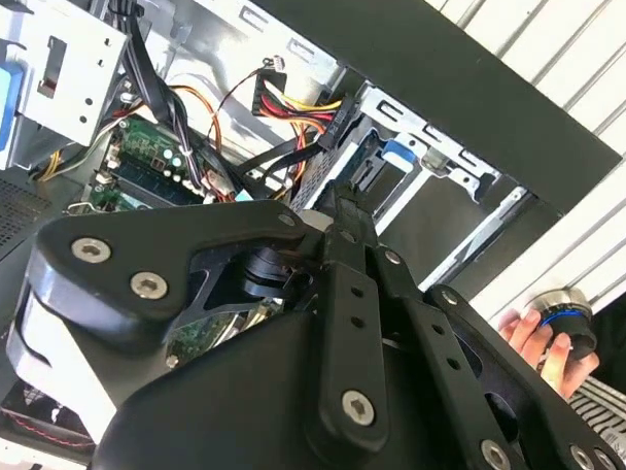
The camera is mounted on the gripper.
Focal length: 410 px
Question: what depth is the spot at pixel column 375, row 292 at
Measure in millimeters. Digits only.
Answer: 96

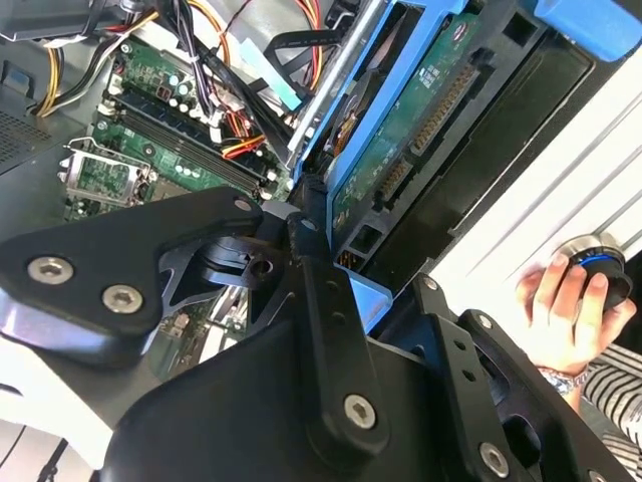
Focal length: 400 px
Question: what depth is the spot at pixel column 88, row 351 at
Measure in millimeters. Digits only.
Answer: 61

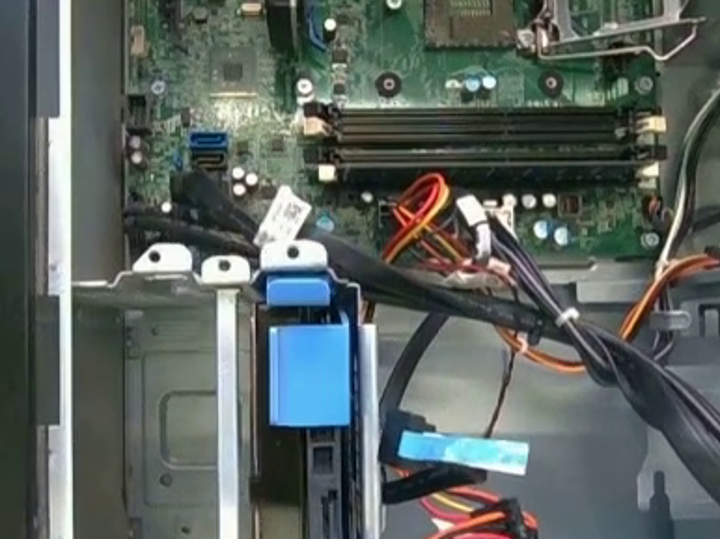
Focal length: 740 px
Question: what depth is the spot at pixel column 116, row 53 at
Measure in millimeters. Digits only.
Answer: 325

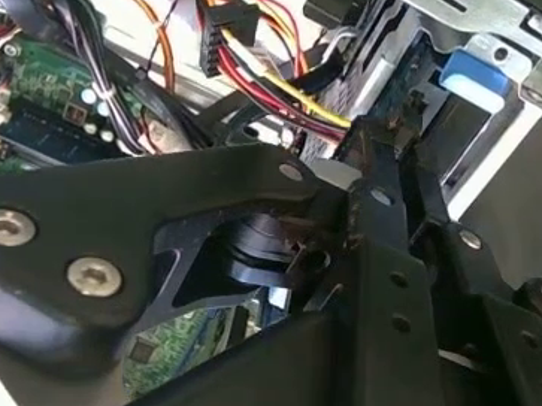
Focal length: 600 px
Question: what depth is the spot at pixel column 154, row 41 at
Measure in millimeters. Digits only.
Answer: 313

